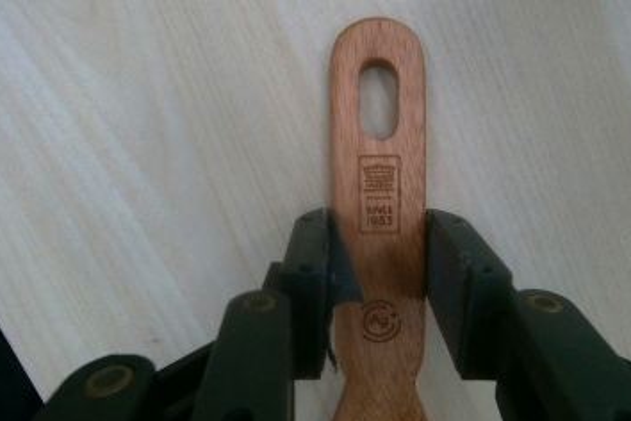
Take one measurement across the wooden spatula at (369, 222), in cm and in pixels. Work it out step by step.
True span ≈ 1.9 cm
Edge pixels: (339, 223), (425, 222)
Apparent span = sqrt((425 - 339)^2 + (223 - 222)^2) = 86 px
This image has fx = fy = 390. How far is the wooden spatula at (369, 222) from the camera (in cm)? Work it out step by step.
Depth = focal length * true span / apparent span = 390 * 1.9 / 86 = 8.6 cm
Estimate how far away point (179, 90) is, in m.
0.105
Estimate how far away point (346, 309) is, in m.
0.089
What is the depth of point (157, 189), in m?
0.108
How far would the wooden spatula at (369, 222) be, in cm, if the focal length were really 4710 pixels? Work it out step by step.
Depth = focal length * true span / apparent span = 4710 * 1.9 / 86 = 104.1 cm
